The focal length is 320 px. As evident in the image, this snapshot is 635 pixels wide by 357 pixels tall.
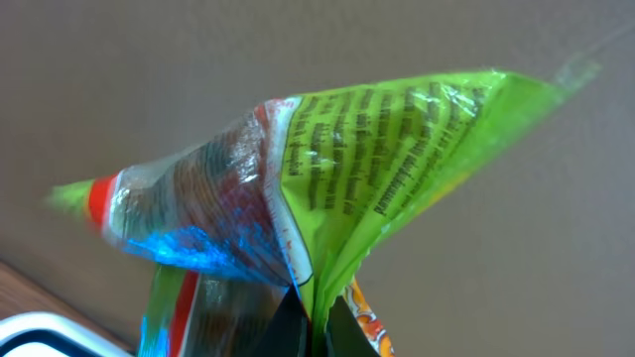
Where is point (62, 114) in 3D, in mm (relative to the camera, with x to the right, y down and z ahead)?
(-148, -37, 186)

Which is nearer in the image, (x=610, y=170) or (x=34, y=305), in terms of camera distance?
(x=610, y=170)

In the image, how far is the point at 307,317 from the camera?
0.234 feet

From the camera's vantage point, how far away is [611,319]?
0.259 meters

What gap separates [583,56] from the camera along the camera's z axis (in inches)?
6.64

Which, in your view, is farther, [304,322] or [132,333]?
[132,333]

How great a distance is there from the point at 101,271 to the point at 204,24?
195 mm

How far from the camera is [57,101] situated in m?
0.183

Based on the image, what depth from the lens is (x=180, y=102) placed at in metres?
0.184

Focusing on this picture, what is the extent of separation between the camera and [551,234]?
21.9 centimetres

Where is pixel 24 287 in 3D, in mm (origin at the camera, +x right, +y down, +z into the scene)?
(-214, 81, 235)

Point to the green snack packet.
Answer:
(396, 129)

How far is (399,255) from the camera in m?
0.232

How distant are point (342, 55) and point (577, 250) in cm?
21.4

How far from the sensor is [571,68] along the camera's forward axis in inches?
6.76

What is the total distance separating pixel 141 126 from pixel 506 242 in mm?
250

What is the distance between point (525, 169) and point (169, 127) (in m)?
0.218

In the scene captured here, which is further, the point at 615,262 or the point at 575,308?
the point at 575,308
